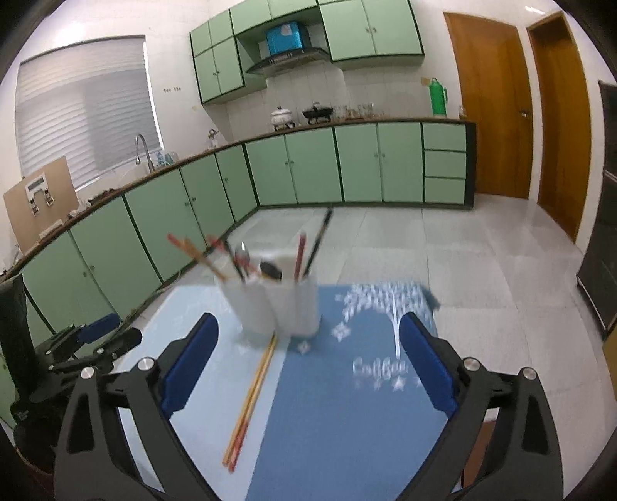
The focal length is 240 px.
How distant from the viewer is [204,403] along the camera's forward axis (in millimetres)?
277

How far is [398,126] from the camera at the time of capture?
5.193 ft

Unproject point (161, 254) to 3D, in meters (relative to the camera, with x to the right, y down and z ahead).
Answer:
(-1.034, 0.016, 1.425)

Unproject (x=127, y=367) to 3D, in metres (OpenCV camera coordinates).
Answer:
(-0.373, 0.235, 0.332)

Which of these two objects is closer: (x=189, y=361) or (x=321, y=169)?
(x=189, y=361)

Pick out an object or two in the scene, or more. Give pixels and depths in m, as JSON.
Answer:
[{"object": "blue table mat", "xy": [328, 405], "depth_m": 0.262}, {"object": "white utensil holder", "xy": [278, 305], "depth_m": 0.339}, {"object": "white tree-shaped motif", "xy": [390, 305], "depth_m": 0.395}]

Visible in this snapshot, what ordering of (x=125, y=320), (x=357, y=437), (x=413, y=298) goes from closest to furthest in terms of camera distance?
(x=357, y=437) → (x=413, y=298) → (x=125, y=320)

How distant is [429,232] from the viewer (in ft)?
5.054

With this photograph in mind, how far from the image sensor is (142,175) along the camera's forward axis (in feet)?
5.377

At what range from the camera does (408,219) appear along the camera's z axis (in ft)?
5.787

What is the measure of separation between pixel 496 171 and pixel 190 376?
283.1 cm

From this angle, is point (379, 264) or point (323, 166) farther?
point (323, 166)

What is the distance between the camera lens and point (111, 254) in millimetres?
1062

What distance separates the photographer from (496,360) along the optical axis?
650 millimetres

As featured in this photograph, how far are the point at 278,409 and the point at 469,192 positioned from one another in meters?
2.079

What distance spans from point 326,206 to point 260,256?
1.922 metres

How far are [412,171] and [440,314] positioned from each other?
1275 millimetres

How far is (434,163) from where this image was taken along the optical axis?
163.3cm
